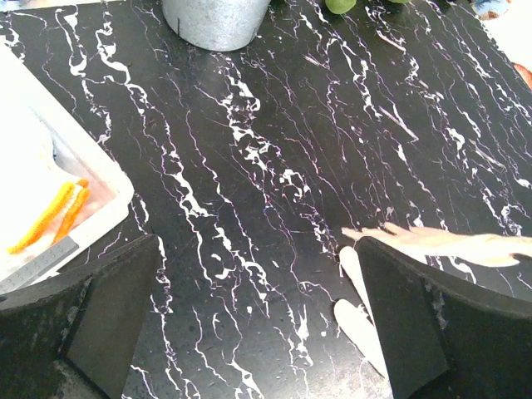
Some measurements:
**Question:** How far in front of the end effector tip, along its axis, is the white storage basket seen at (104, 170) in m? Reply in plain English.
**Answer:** The axial distance from the jaws to the white storage basket seen at (104, 170) is 0.125 metres.

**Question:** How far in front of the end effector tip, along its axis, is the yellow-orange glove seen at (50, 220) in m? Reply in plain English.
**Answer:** The axial distance from the jaws to the yellow-orange glove seen at (50, 220) is 0.107 metres.

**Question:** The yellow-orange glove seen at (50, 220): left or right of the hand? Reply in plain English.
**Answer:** For alignment with the yellow-orange glove seen at (50, 220), the direction of travel is left.

